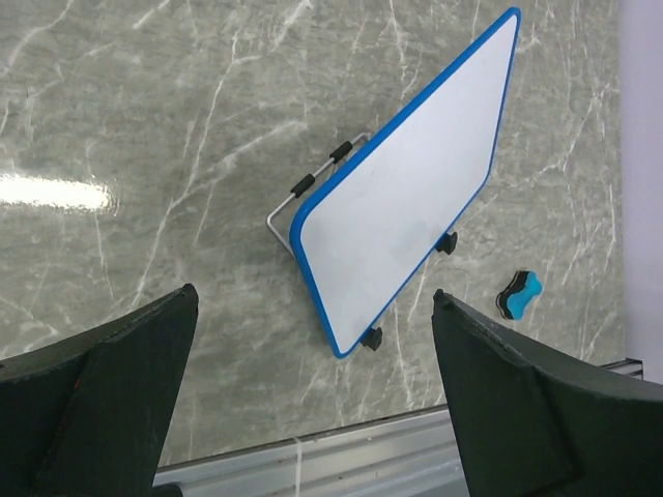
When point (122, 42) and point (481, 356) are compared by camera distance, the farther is point (122, 42).
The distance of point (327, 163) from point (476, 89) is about 153 mm.
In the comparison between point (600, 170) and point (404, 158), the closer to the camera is point (404, 158).
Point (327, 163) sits 416 mm from the camera.
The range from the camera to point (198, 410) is 351 mm.
